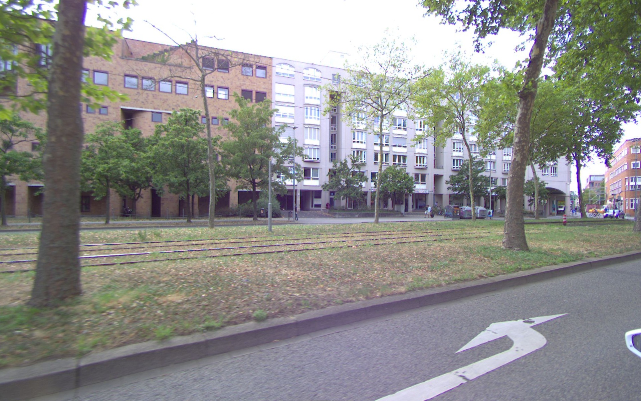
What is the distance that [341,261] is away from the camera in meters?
7.06

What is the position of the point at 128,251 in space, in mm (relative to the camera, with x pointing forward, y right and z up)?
(9109, -5385, -1296)

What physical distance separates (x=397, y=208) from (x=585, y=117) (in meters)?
22.8

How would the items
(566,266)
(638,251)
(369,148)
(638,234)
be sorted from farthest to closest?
1. (369,148)
2. (638,234)
3. (638,251)
4. (566,266)

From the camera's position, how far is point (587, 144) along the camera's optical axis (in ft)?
144

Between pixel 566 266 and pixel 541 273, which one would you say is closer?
pixel 541 273

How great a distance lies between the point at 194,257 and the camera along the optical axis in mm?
7980

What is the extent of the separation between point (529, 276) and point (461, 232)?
28.7 ft

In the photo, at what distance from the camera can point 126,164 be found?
75.9 feet

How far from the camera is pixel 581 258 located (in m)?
7.91

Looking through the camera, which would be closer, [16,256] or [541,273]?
[541,273]

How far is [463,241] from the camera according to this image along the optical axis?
35.2 feet

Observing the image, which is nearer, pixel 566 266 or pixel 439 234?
pixel 566 266

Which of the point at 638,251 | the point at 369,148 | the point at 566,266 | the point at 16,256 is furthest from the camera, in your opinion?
the point at 369,148

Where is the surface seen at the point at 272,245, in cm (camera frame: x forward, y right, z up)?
(1056, -160, -131)

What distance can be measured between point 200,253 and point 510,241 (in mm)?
8545

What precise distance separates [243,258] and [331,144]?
141ft

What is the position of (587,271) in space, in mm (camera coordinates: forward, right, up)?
(7051, 5681, -1418)

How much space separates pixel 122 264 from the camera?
7165 millimetres

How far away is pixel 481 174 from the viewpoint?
49882 mm

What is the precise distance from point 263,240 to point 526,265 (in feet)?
26.3

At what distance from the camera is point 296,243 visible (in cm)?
1107

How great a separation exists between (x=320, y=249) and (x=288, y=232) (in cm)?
483
